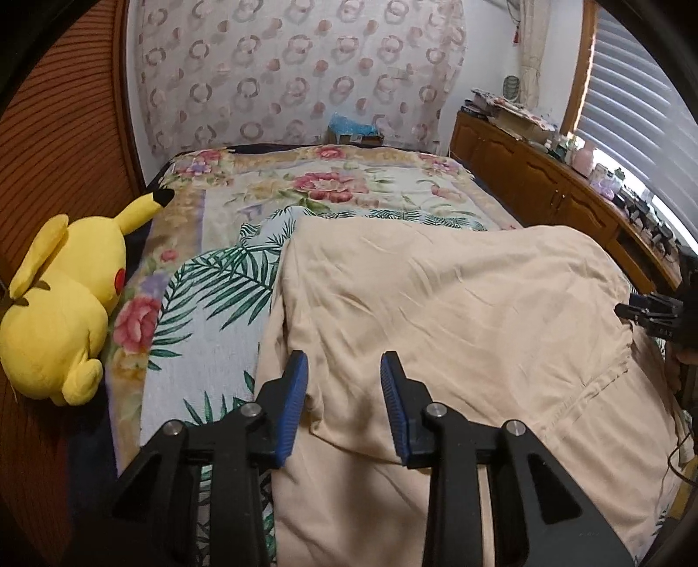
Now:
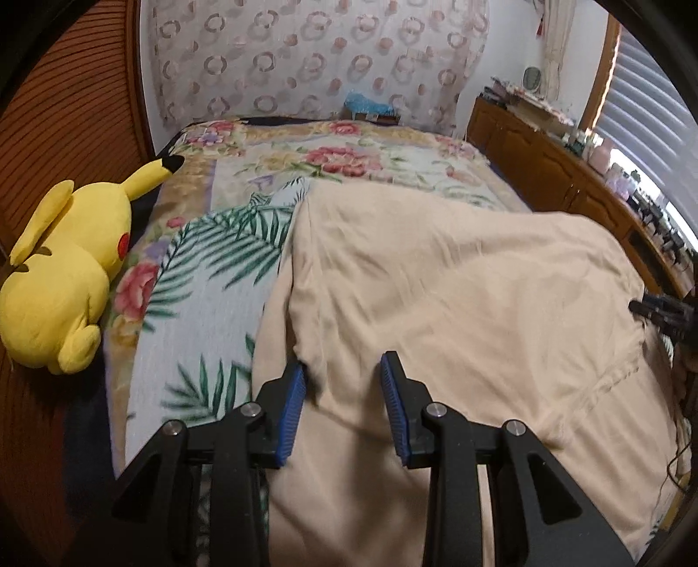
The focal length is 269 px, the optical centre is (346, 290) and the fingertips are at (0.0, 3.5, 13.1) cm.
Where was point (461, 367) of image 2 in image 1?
[444, 391]
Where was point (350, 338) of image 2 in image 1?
[338, 371]
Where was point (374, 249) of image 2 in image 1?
[358, 285]
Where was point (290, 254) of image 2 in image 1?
[281, 293]
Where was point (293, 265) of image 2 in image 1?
[284, 304]
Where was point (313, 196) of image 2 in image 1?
[298, 238]
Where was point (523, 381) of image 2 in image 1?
[504, 399]
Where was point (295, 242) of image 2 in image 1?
[284, 283]
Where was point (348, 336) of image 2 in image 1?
[336, 369]
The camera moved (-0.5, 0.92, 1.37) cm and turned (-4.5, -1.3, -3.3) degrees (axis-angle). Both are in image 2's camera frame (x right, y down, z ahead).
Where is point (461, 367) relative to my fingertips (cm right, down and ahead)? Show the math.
In image 1: (444, 391)
Lens distortion: too large to triangulate
Depth: about 13.8 cm
Right of the camera: about 6.5 cm
Down from the camera: about 4.4 cm
Offset = (right, down, depth) - fingertips = (6.5, 4.4, 13.8) - (0.0, 3.5, 13.1) = (6.5, 0.9, 0.7) cm
Is that point where the fingertips would close? no
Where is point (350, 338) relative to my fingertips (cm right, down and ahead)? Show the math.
In image 1: (338, 371)
Lens distortion: too large to triangulate
Depth: about 13.6 cm
Right of the camera = (x - centre x) * depth / focal length = (350 - 346) * 13.6 / 269 = 0.2 cm
Down from the camera = (y - centre y) * depth / focal length = (338 - 290) * 13.6 / 269 = 2.4 cm
Offset = (right, down, depth) - fingertips = (0.2, 2.4, 13.6) - (0.0, 3.5, 13.1) = (0.2, -1.1, 0.5) cm
Is that point where the fingertips would close? maybe
